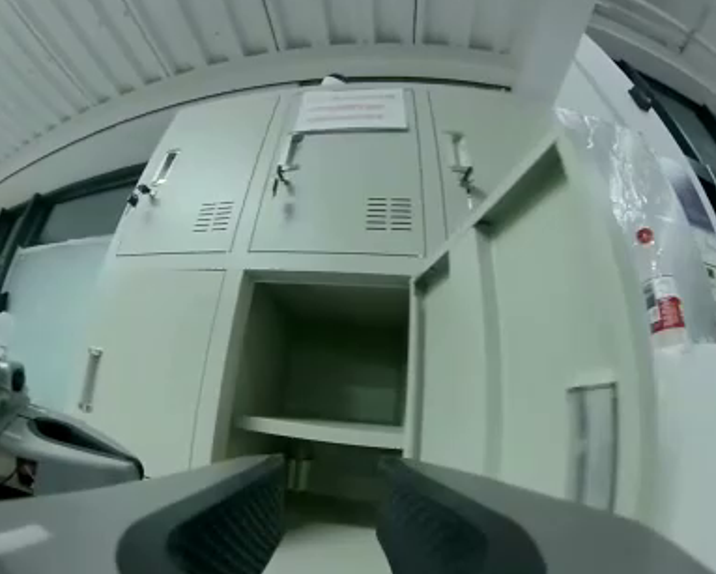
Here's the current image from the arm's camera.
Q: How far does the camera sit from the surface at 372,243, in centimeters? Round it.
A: 40cm.
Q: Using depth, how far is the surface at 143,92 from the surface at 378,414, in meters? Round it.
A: 2.28m.
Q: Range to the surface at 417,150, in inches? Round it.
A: 19in.
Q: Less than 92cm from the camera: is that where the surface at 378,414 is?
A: Yes.
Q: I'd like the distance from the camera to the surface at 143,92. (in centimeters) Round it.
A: 138cm.
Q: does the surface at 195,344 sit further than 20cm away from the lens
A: Yes.
